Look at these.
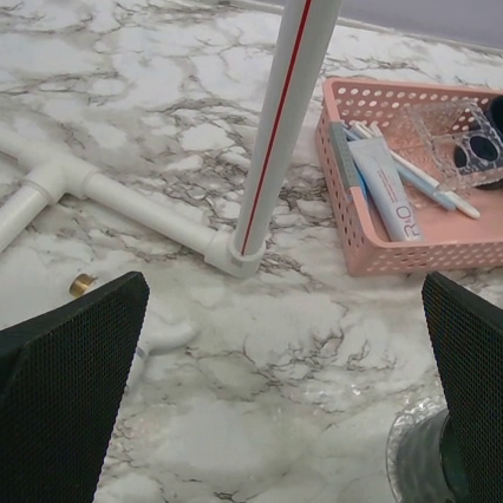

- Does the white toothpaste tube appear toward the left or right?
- right
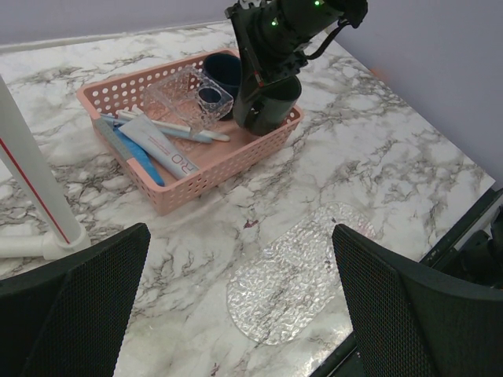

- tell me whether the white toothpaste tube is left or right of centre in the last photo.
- left
